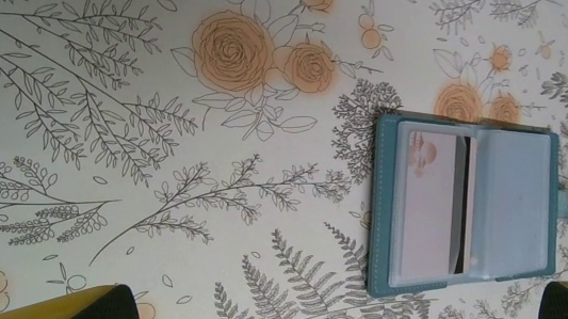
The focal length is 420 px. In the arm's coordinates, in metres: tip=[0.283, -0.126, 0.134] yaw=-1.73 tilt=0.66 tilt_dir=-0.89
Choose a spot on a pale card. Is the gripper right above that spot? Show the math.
Pale card: at (427, 204)
Spot straight below the gripper: (220, 228)
Offset right in the picture: about 0.120 m
Offset up in the picture: about 0.005 m
Picture right, in the arm's axes = (cos(yaw), sin(yaw)) = (cos(-1.73), sin(-1.73)) = (-0.159, -0.987)
Picture up, in the arm's axes = (-sin(yaw), cos(yaw)) = (0.987, -0.159)
Move = offset right * picture right + offset up * picture up = 0.120 * (-0.159, -0.987) + 0.005 * (0.987, -0.159) = (-0.014, -0.119) m
Target = tip + move = (0.283, -0.126) + (-0.014, -0.119) = (0.269, -0.245) m
Distance to move = sqrt((-0.014)^2 + (-0.119)^2) = 0.120 m
Lined up (within 0.02 m)? 0.120 >= 0.02, so no
